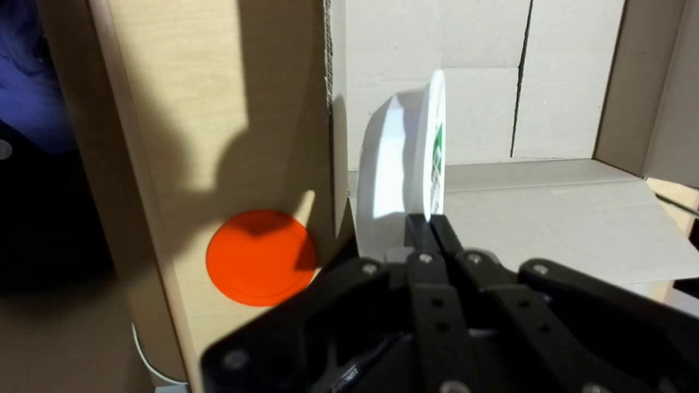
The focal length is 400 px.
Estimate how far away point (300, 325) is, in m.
0.095
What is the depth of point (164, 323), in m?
0.700
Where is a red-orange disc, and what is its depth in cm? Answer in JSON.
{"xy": [260, 252], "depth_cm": 56.9}
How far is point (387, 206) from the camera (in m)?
0.169
